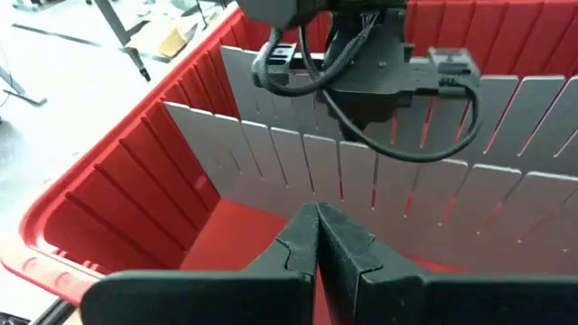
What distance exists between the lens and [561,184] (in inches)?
7.51

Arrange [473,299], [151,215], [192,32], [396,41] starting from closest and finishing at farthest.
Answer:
[473,299]
[396,41]
[151,215]
[192,32]

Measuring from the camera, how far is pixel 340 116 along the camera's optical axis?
198 millimetres

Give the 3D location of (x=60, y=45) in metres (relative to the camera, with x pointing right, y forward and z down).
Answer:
(-2.452, 3.070, -1.267)

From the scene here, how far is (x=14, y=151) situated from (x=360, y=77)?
267.8 cm

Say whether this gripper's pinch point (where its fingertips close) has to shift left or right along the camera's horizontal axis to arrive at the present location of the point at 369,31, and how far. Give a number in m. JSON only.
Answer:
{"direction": "right", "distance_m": 0.044}

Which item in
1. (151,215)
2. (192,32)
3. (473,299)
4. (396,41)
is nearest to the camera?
(473,299)

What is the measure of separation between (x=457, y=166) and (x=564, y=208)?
7.6 cm

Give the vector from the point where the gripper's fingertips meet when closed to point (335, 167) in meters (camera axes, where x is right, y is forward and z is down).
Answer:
(0.030, 0.155, -0.017)

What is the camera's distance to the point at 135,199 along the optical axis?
0.896ft

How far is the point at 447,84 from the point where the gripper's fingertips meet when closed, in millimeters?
156

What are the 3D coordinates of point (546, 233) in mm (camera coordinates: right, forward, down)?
(201, 228, 54)

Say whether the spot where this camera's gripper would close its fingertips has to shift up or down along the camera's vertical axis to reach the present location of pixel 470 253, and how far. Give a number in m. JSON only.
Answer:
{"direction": "down", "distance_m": 0.068}

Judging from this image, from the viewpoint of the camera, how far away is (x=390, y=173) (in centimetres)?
24.4

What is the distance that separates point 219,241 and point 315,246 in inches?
12.58

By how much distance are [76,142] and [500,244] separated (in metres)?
2.39

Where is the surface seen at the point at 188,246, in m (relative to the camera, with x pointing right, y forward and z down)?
(-0.126, 0.358, 0.101)

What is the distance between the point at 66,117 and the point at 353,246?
9.036 feet

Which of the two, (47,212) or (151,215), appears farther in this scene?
(151,215)

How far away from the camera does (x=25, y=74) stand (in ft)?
9.00

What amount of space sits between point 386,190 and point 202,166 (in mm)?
213

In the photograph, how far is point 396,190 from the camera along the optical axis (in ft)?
0.84

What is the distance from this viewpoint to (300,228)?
0.08 metres

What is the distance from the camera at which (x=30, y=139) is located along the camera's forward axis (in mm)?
2076

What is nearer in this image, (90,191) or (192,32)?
(90,191)

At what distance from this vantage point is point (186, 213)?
0.34 metres
